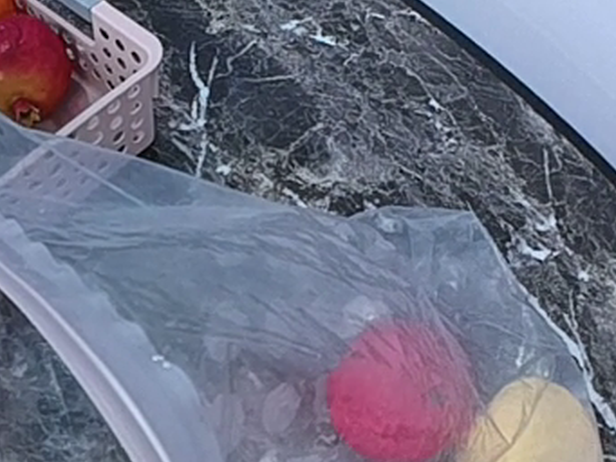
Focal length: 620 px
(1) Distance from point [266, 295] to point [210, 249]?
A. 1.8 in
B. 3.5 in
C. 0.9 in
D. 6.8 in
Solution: A
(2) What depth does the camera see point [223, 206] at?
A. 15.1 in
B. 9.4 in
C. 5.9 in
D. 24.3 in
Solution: A
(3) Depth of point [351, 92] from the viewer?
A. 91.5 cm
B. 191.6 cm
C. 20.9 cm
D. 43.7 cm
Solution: D
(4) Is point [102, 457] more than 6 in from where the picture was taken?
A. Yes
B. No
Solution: A
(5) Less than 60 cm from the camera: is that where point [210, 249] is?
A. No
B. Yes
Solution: B
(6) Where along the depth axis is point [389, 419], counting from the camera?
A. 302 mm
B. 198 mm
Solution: A
